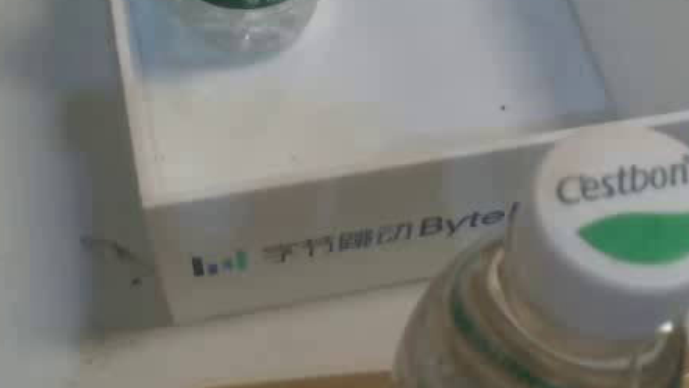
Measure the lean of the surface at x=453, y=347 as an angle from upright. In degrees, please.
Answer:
17
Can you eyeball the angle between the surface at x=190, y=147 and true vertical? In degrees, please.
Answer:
90
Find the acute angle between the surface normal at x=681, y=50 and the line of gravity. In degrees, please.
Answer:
90
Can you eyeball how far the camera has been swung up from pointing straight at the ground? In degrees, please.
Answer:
32
